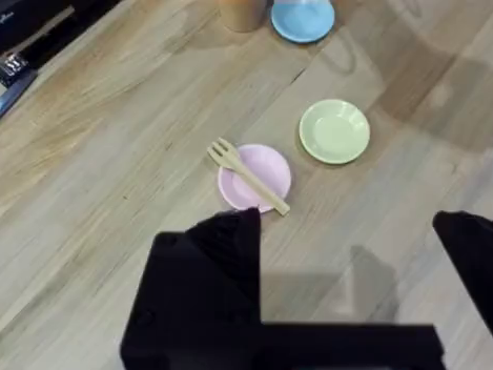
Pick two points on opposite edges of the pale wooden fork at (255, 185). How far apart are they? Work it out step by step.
True size ≈ 11.3 cm
Edges: (213, 142), (285, 215)
Apparent size = √((285 − 213)² + (215 − 142)²) = 103 px
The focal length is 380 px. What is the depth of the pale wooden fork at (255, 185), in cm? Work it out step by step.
Distance = focal length × true size / apparent size = 380 × 11.3 / 103 = 41.7 cm
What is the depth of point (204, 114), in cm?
44.8
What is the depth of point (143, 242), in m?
0.403
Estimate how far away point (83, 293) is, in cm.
38.7
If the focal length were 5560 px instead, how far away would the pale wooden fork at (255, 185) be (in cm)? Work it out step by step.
Distance = focal length × true size / apparent size = 5560 × 11.3 / 103 = 610.0 cm
